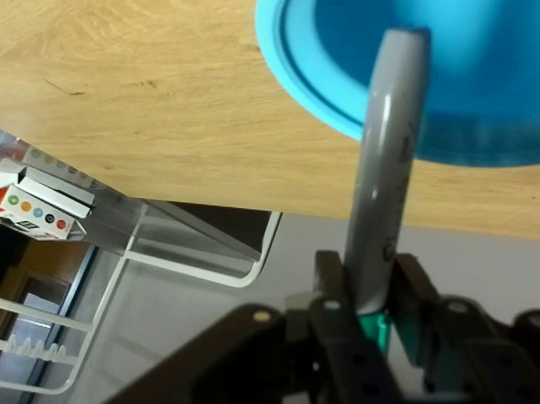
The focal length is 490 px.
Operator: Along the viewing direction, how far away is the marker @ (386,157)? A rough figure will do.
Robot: about 0.13 m
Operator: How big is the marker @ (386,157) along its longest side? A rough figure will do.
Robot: about 0.08 m
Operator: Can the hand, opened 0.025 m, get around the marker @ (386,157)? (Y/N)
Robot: Y
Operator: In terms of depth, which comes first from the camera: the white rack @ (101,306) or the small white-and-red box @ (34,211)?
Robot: the small white-and-red box
